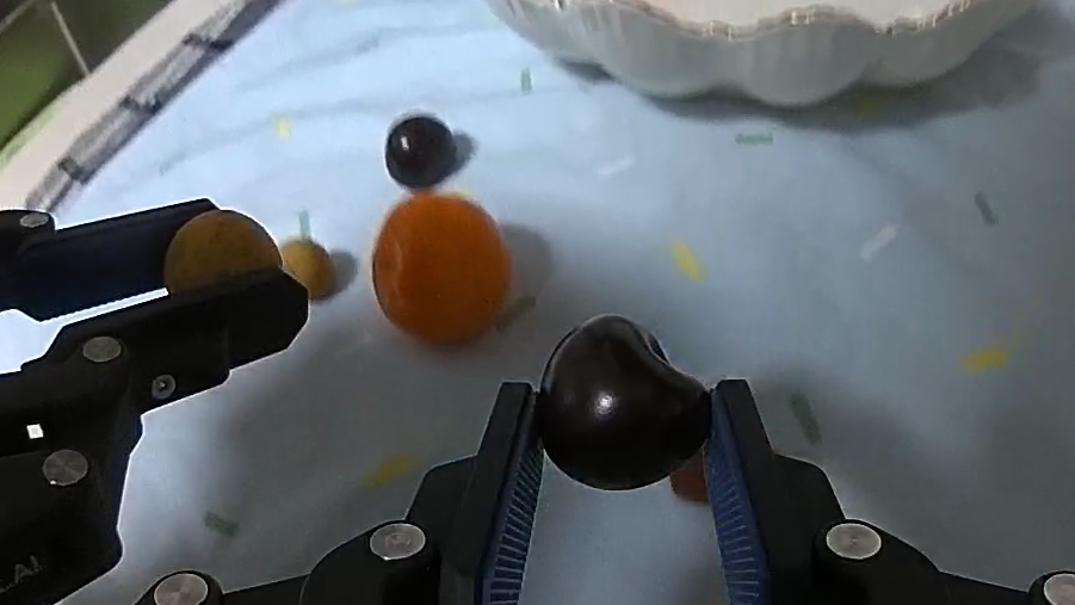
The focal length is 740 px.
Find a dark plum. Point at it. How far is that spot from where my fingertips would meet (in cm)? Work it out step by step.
Where the fingertips would meet: at (628, 406), depth ≈ 12.9 cm
Dark plum: at (622, 418), depth ≈ 10.9 cm
Forward = object depth − fingertip depth = 10.9 − 12.9 = -2.0 cm
Right of the fingertips ≈ -0.1 cm
Down from the fingertips ≈ -0.4 cm
Distance = √(forward² + right² + down²) = √((-2.0)² + (-0.1)² + (-0.4)²) = 2.0 cm
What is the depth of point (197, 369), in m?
0.114
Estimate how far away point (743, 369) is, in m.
0.203
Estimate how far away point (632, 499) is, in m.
0.180
